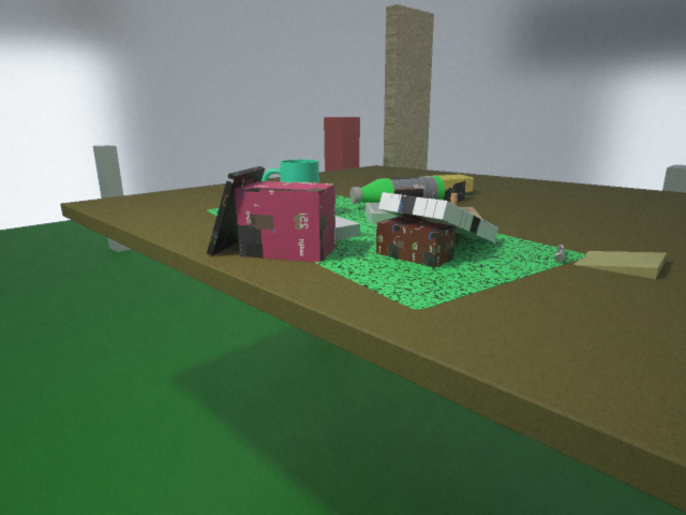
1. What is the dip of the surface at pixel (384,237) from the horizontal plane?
About 90 deg
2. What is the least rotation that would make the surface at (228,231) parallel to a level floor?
About 68 deg
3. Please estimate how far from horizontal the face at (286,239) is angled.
About 90 deg
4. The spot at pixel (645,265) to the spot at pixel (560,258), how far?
About 8.7 centimetres
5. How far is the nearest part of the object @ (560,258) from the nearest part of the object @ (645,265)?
About 1.1 centimetres
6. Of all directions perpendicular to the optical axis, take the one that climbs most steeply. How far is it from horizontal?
About 73 deg
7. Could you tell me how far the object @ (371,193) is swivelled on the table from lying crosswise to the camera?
About 18 deg
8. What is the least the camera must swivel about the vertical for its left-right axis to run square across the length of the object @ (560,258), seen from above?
About 27 deg
